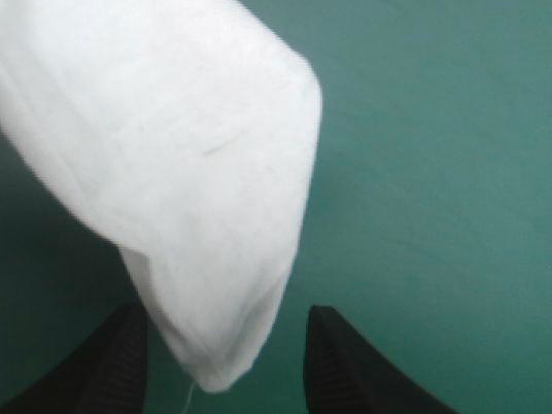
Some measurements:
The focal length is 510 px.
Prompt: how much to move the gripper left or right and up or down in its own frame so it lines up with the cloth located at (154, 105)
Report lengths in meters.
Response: It's 0.017 m to the left and 0.053 m up in the gripper's frame.

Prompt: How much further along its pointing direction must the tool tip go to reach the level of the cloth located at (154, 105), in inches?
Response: About 0.8 in, forward only.

